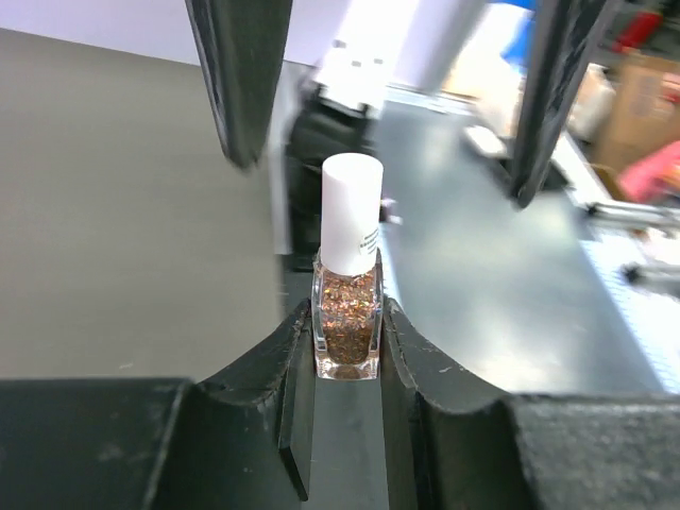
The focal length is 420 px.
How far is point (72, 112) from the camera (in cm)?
48.3
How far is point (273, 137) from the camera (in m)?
0.563
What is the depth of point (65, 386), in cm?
3.5
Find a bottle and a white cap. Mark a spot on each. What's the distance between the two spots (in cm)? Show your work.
Bottle: at (347, 265), depth ≈ 11.4 cm
White cap: at (353, 175), depth ≈ 10.0 cm
Offset across the image ≈ 2.2 cm
Depth offset = 11.4 − 10.0 = 1.4 cm
Distance = √(offset across the image² + depth offset²) = √(2.2² + 1.4²) = 2.6 cm
